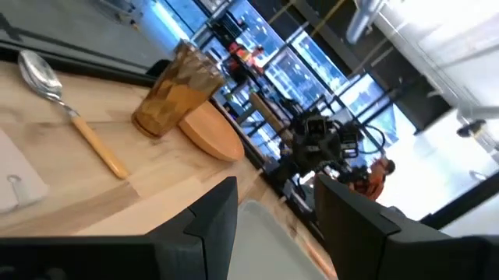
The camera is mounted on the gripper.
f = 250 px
1. If the camera wanted to lean toward the orange handle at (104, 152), which way would it lean, right or left? Return JSON.
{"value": "left"}
2. Compared with the spot now at the image centre, does the orange handle slip out of the picture later or earlier when the camera turns right? Return JSON.
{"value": "earlier"}
